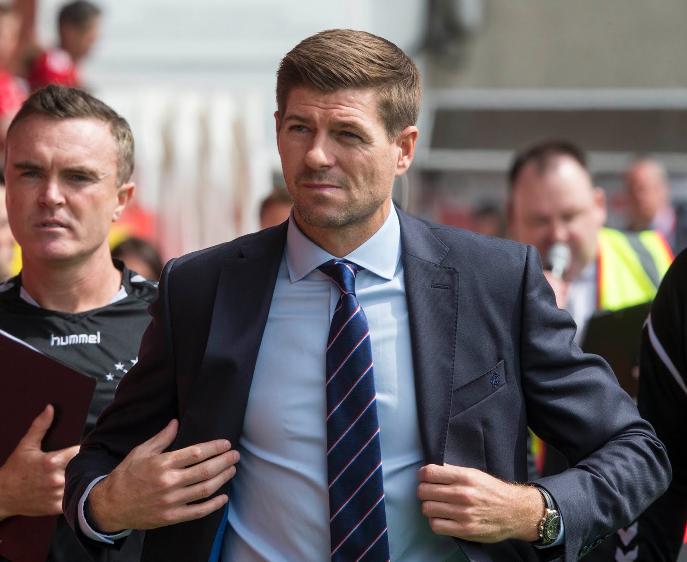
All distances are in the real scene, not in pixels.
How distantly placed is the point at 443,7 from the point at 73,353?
23018 millimetres

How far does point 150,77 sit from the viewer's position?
21328 mm

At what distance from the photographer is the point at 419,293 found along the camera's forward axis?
4.51 metres

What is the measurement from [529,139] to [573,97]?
138 centimetres

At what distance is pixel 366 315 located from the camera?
455 cm

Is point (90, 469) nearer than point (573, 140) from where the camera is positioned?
Yes

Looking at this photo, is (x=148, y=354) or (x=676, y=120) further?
(x=676, y=120)

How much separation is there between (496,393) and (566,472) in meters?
0.25

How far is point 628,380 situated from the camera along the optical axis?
6.49 meters

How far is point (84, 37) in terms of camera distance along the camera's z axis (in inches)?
636

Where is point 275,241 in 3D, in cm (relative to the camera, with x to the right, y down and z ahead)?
(-17, -10, 483)

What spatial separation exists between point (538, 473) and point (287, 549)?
2.92 meters

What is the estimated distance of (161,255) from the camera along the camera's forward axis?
43.4 feet

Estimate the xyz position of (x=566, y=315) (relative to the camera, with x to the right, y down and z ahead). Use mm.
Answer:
(542, 83, 4566)

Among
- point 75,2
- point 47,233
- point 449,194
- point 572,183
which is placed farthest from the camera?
point 449,194

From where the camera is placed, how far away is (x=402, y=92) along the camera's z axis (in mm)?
4602

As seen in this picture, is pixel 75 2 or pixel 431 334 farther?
pixel 75 2

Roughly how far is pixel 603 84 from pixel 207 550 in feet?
77.6

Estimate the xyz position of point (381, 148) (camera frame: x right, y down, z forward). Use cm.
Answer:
(9, -32, 449)

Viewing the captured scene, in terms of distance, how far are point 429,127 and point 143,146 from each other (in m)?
13.6

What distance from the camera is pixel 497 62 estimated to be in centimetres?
2877

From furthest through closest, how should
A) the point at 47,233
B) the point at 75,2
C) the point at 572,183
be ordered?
the point at 75,2 > the point at 572,183 > the point at 47,233

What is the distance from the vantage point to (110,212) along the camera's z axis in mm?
6102
